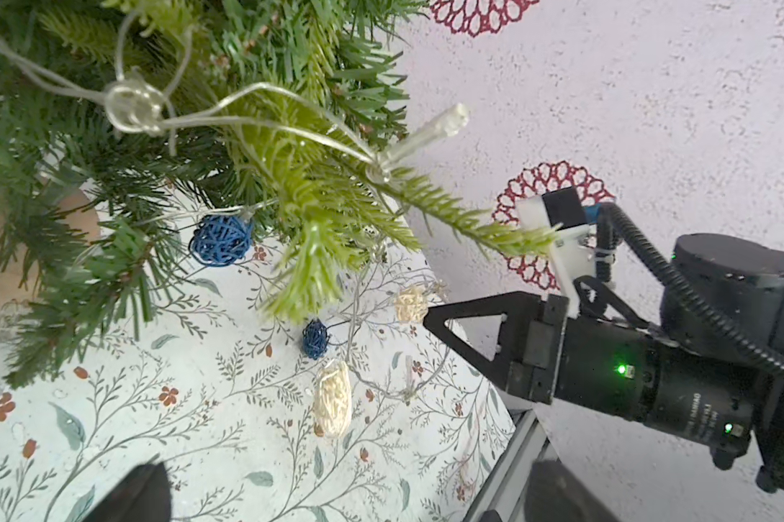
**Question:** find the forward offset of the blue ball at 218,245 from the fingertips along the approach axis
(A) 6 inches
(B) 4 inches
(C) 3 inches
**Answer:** A

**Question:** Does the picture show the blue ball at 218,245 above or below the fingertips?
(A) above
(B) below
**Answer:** A

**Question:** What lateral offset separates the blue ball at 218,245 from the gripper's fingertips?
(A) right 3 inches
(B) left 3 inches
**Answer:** B

